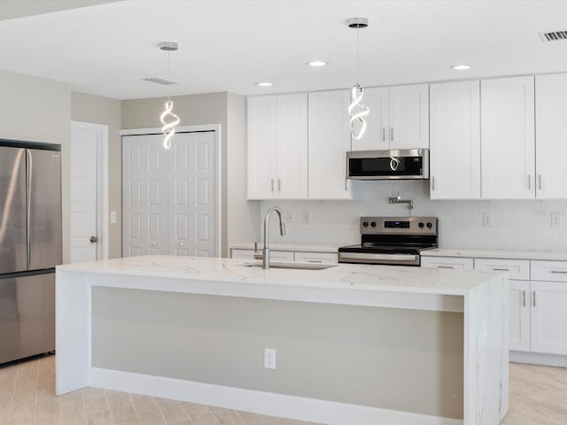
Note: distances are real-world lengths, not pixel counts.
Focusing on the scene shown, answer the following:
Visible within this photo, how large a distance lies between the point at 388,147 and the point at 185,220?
2.18 metres

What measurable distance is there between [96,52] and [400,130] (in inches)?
108

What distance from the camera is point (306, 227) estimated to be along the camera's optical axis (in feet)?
21.7

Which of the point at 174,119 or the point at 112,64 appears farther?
the point at 174,119

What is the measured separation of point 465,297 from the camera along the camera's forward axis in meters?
3.16

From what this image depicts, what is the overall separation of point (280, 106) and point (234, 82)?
71 centimetres

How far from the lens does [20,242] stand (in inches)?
200

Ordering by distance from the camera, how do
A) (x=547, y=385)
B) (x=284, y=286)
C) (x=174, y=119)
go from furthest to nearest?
(x=174, y=119)
(x=547, y=385)
(x=284, y=286)

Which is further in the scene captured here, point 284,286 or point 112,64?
point 112,64

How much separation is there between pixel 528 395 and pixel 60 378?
10.5ft

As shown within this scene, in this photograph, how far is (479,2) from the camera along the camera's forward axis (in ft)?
11.3

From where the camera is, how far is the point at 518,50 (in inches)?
179

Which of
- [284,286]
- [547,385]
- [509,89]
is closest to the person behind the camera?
[284,286]

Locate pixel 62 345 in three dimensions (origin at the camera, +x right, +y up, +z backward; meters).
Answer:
(-1.52, -0.92, -4.38)

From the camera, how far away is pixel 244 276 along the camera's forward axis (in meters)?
3.77

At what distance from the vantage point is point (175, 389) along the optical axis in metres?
4.27

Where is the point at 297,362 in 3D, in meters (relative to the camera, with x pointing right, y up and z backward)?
(0.08, -0.92, -3.90)

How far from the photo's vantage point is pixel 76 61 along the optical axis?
4.90 metres

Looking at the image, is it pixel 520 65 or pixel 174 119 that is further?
pixel 174 119

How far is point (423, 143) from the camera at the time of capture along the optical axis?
5.73m

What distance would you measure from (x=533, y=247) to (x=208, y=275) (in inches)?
128

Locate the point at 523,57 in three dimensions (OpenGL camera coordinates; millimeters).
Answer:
(1797, 1159, -4766)

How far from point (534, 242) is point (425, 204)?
1028 millimetres
